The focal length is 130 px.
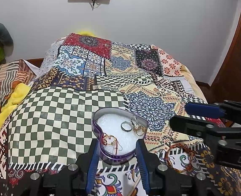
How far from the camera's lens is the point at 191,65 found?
1690mm

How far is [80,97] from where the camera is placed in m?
0.28

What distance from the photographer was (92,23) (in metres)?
1.17

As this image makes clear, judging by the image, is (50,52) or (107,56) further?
(107,56)

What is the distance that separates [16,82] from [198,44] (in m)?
2.03

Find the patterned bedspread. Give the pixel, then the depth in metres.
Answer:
(55, 122), 0.215 metres

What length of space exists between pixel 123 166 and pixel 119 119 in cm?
8.6

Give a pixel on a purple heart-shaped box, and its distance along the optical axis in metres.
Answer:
(97,125), 0.209 metres

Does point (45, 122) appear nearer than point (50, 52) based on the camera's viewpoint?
Yes

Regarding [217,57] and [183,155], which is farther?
[217,57]

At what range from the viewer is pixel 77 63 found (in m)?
0.47

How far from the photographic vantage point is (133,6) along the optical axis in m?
1.10

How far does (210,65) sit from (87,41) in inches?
77.75

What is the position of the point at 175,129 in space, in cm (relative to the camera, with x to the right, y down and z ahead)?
(6.0, 3.4, 13.0)

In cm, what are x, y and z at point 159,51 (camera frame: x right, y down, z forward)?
(23.7, -28.5, 73.5)

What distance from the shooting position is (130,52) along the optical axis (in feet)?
2.33

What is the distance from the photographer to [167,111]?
0.971 feet

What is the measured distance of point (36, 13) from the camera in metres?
0.92

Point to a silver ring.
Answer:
[125, 126]

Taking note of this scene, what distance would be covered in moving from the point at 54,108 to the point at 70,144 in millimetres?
80
